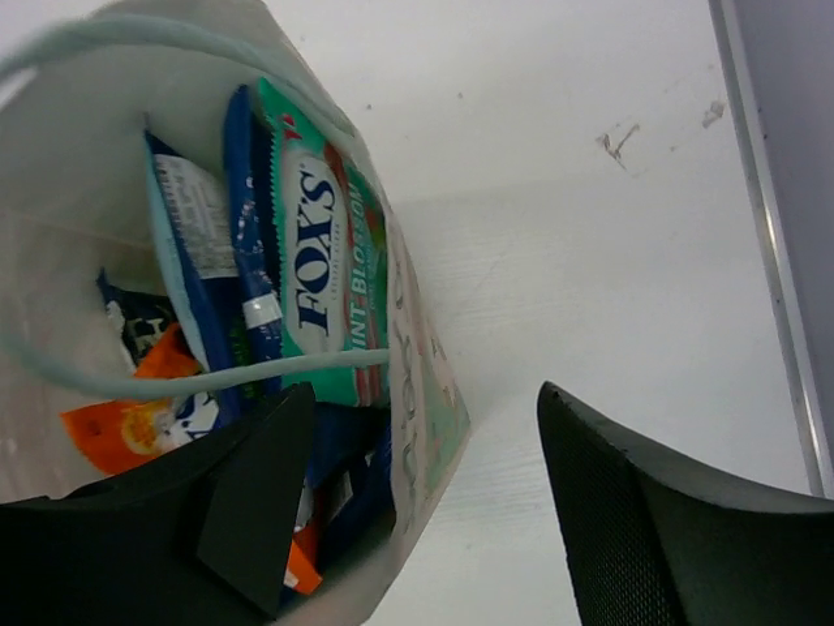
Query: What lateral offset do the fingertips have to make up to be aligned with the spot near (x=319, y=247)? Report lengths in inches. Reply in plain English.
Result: For the fingers to line up with the spot near (x=319, y=247), the hand should shift 1.9 in left.
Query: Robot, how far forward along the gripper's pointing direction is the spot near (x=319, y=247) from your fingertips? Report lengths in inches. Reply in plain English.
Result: Only counting the approach direction, the spot near (x=319, y=247) is forward of the fingertip plane by 3.7 in.
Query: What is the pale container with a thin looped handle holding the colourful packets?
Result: A bag
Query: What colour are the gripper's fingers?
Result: Black
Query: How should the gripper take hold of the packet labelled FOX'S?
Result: Pinch it gently by an exposed edge and lift it out slowly, so the wrapper doesn't tear or catch on the handle.
